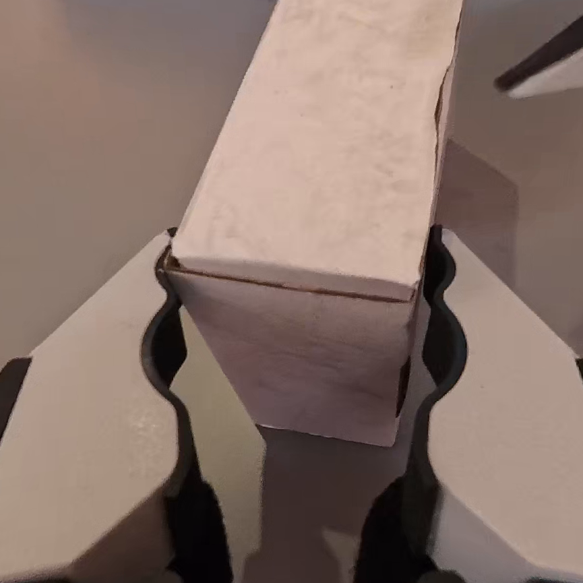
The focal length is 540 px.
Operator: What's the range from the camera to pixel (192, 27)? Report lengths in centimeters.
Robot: Roughly 32.9 cm.
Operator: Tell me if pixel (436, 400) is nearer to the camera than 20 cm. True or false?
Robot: True.
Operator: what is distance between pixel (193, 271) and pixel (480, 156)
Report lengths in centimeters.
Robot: They're about 18.5 cm apart.
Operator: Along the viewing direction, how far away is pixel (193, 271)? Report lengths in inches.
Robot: The depth is 4.5 in.
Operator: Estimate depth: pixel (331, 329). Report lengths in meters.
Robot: Somewhere near 0.120 m.
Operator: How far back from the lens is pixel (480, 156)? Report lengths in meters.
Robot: Looks like 0.252 m.
